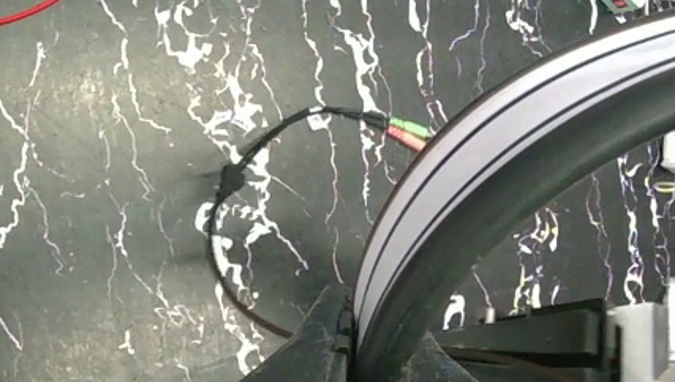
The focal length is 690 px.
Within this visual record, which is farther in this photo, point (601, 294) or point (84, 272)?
point (601, 294)

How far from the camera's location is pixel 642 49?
0.312ft

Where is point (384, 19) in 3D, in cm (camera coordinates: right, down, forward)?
(3.8, -13.2, 53.4)

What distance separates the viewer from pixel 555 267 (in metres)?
0.62

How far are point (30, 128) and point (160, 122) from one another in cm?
7.8

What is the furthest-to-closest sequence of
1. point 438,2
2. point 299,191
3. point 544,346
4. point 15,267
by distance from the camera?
point 438,2
point 299,191
point 15,267
point 544,346

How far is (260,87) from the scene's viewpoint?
1.611ft

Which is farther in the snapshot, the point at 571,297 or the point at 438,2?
the point at 571,297

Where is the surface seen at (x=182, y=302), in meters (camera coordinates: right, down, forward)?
(-0.104, 0.076, 0.469)

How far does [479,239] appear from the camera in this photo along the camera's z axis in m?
0.09

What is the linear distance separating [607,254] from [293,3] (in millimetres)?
381

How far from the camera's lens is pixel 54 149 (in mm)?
434

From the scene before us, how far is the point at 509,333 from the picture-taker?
0.35m

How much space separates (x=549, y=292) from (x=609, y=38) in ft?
1.79

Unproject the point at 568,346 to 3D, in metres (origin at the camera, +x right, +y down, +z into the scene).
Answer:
(0.114, 0.077, 0.328)

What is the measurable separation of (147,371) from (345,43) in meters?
0.27

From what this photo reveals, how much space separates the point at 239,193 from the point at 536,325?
9.17 inches

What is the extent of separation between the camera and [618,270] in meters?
0.65

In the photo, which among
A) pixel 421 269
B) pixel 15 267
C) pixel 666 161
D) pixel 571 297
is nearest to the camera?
pixel 421 269

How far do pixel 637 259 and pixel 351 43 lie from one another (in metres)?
0.37

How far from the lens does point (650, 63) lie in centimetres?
9.2

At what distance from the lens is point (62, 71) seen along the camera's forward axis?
0.43m

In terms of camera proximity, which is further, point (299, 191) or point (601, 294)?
point (601, 294)
